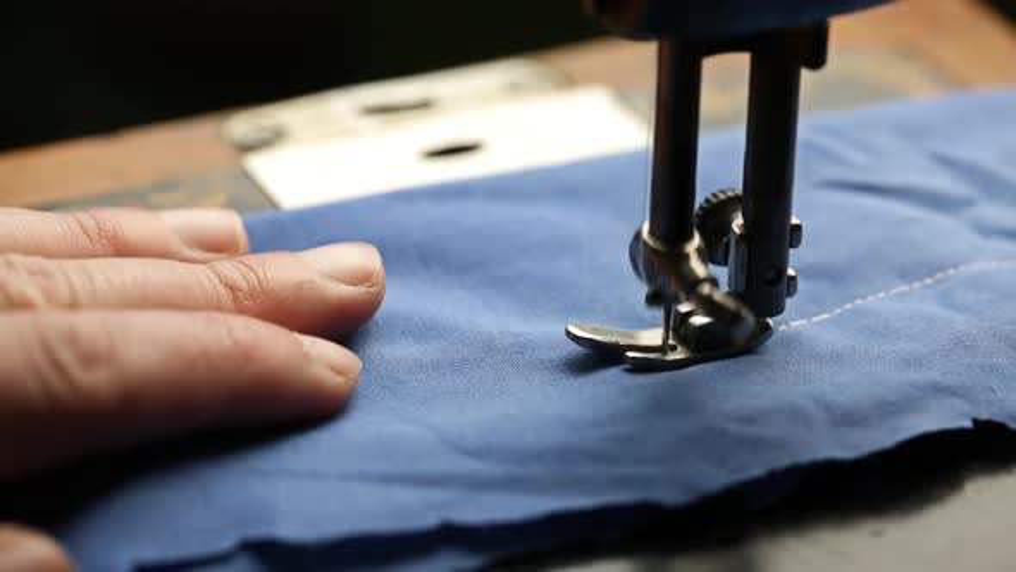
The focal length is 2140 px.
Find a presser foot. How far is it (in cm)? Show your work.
Position in the image: (669, 341)
Opposite edges: (569, 338), (768, 338)
Span in the image = 768 - 569 = 199 px
Actual span ~ 3.0 cm
Depth = focal length * actual span / span in the image = 2140 * 3.0 / 199 = 32.3 cm
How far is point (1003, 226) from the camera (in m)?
0.356
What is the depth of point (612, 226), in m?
0.361
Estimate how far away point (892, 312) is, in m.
0.333
